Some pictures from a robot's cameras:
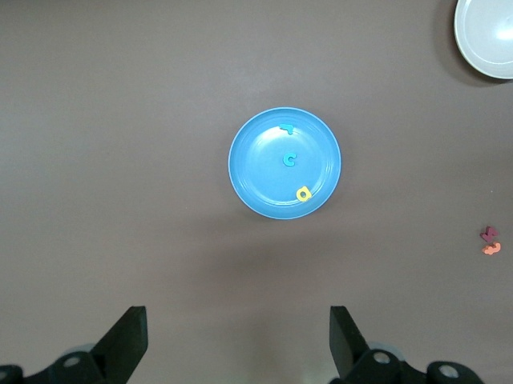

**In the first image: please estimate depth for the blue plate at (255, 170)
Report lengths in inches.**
22.2 in

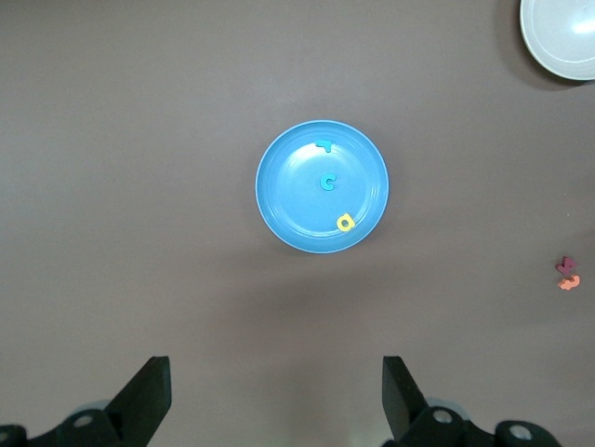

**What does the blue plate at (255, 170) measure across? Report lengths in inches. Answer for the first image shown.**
7.8 in

